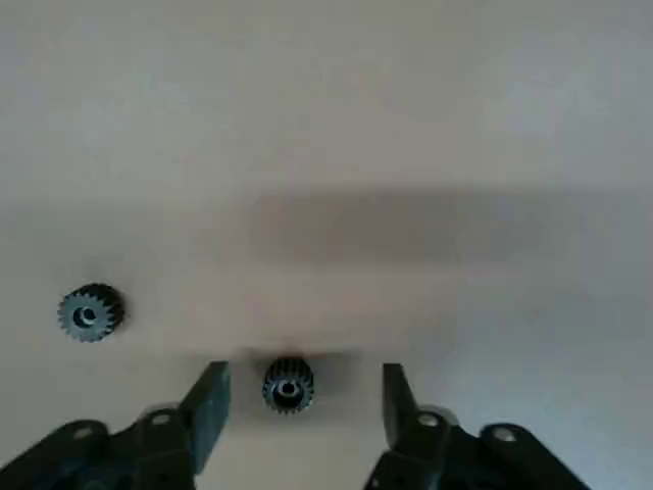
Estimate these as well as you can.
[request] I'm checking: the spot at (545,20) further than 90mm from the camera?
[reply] Yes.
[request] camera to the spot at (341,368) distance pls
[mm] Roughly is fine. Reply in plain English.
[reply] Close to 172mm.
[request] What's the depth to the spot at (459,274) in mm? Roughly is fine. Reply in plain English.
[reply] 166mm from the camera.
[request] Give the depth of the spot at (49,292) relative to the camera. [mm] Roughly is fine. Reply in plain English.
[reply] Somewhere near 161mm.
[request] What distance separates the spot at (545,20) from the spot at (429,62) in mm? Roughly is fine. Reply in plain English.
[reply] I'd say 46mm.
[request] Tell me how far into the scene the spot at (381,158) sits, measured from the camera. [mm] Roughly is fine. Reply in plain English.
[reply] Maybe 155mm.
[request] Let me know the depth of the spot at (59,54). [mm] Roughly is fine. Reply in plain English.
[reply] I'd say 143mm.
